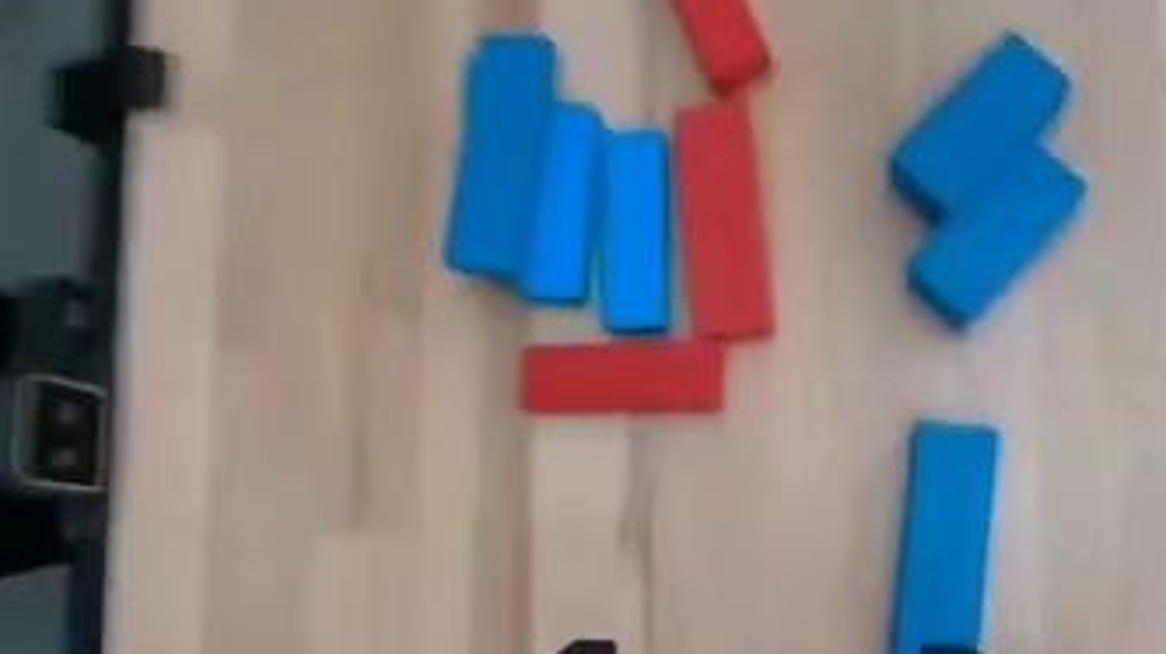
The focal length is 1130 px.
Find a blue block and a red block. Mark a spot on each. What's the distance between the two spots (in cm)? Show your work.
Blue block: pixel (954, 449), depth ≈ 39.2 cm
Red block: pixel (719, 180), depth ≈ 42.4 cm
Offset in the image plane ≈ 13.0 cm
Depth offset = 42.4 - 39.2 = 3.2 cm
Total distance = √(offset in the image plane² + depth offset²) = √(13.0² + 3.2²) = 13.4 cm
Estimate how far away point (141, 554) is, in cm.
47.0
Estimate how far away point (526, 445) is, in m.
0.439
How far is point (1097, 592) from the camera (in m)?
0.390
